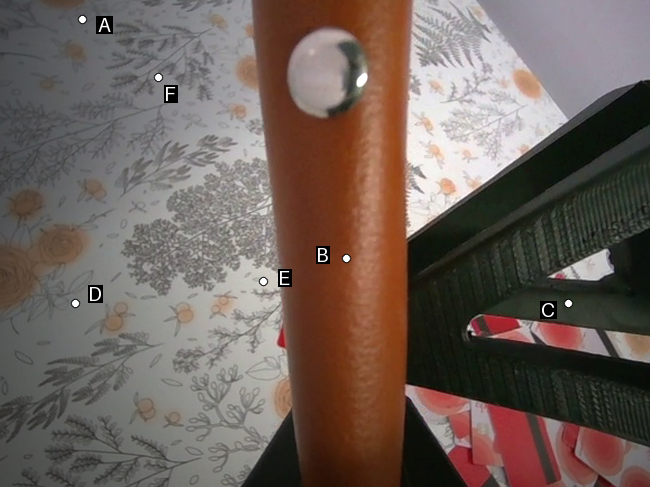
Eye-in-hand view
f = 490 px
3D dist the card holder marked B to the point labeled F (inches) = 17.4
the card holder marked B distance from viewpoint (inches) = 1.7
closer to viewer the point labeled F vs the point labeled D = point labeled D
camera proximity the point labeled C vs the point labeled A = point labeled C
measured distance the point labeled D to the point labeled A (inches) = 10.1
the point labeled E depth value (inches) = 15.3
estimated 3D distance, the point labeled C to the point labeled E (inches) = 11.3
